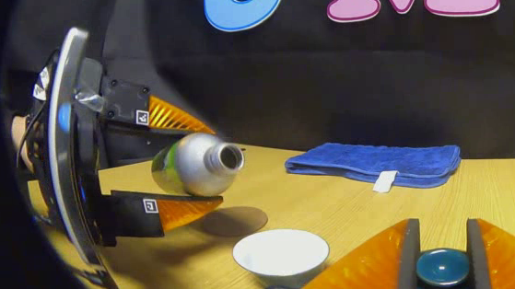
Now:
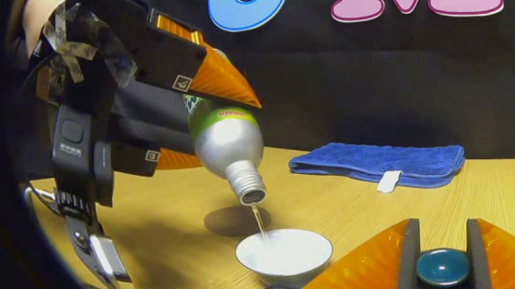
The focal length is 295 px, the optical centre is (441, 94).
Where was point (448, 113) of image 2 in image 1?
[444, 113]
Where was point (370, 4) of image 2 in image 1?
[366, 3]
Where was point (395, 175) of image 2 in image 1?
[391, 175]
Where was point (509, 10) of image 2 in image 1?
[505, 10]
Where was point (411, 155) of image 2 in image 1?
[407, 155]
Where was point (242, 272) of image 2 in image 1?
[240, 273]
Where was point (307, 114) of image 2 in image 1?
[303, 114]
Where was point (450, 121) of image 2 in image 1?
[445, 121]
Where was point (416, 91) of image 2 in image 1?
[412, 91]
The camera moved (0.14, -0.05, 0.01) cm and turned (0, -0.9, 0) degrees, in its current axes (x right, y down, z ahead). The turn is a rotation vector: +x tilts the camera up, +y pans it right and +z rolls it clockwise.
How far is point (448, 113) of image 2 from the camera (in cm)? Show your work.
Match in image 1: (444, 113)
Lens distortion: small
With the camera's turn undone = (444, 113) rotated by (0, 0.9, 0) degrees = (449, 113)
Disparity in x = 449 - 448 = 1 px, too small to triangulate
Depth by eye ≈ 65.8 cm
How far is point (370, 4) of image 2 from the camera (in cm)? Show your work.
Match in image 1: (366, 3)
Lens distortion: too large to triangulate
Depth by eye ≈ 61.6 cm
